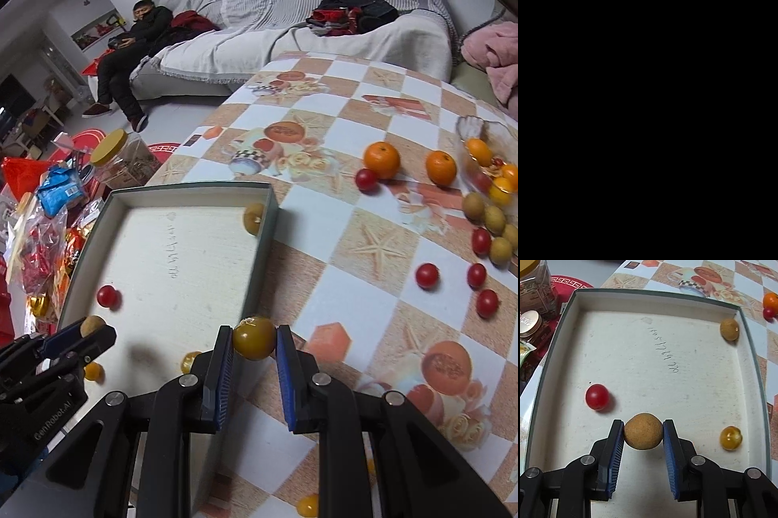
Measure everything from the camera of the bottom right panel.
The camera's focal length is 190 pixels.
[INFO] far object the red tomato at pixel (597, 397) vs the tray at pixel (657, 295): The tray
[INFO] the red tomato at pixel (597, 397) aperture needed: 21 mm
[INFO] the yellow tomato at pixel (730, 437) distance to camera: 146 mm
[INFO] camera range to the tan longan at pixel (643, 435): 106 mm
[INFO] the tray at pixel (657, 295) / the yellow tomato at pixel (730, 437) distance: 171 mm
